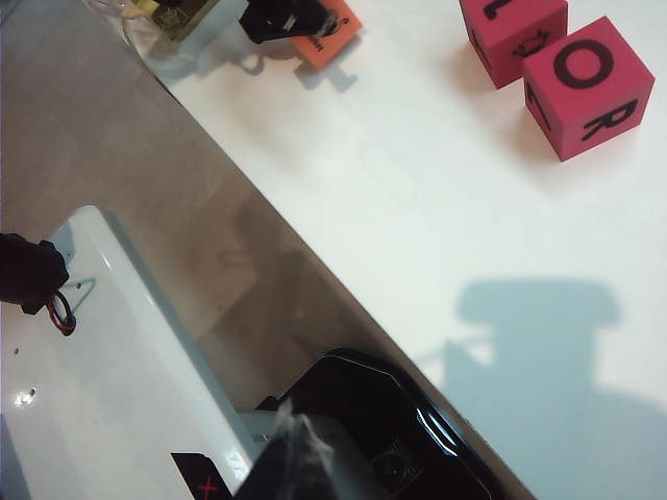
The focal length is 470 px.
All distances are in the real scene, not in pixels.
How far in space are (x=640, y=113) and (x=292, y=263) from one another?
3.369ft

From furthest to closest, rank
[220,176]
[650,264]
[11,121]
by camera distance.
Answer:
[11,121] → [220,176] → [650,264]

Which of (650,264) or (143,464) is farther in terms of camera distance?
(143,464)

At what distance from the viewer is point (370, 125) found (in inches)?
14.68

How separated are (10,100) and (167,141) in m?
0.99

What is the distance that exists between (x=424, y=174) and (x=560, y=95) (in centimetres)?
10.3

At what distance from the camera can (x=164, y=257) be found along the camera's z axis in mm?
1446

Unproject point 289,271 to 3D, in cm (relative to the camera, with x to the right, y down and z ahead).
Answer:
(-13.3, 6.1, 125.2)

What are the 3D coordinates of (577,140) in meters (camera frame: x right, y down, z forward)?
(0.143, -0.065, 0.285)

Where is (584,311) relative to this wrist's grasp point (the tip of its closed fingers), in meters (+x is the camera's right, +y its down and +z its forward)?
(0.154, 0.000, 0.186)

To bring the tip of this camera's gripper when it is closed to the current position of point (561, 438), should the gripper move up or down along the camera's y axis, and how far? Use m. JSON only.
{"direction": "down", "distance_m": 0.070}

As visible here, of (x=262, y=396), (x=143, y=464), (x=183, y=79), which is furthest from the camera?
(x=262, y=396)

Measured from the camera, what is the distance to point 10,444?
0.46m

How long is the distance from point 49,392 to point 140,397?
11.4 centimetres

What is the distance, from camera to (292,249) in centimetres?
126.6

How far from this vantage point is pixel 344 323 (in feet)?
3.74

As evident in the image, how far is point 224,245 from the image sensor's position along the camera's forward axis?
136.4 centimetres

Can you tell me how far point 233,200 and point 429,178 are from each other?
3.665ft

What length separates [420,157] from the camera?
349 mm

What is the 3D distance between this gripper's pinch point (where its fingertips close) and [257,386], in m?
1.18

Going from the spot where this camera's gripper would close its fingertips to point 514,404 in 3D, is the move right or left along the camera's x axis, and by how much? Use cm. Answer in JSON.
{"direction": "right", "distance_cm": 11.3}

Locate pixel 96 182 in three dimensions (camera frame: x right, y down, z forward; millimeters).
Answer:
(-847, -229, 1660)

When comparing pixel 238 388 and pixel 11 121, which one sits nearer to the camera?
pixel 238 388

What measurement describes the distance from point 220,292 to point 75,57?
4.188ft

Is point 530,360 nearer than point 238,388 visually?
Yes

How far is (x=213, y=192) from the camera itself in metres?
1.43

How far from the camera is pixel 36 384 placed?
45.9 cm
